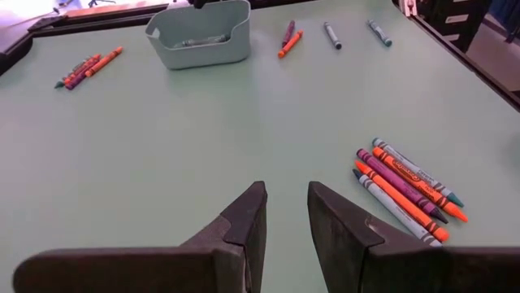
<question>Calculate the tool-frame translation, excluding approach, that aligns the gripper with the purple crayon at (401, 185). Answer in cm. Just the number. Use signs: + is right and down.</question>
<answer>11.3, 5.4</answer>
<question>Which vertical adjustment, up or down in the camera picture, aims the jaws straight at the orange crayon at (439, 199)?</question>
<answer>down</answer>
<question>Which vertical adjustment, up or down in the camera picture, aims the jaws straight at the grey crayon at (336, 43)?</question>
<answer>up</answer>
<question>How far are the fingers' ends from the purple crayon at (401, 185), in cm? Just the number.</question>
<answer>16.7</answer>
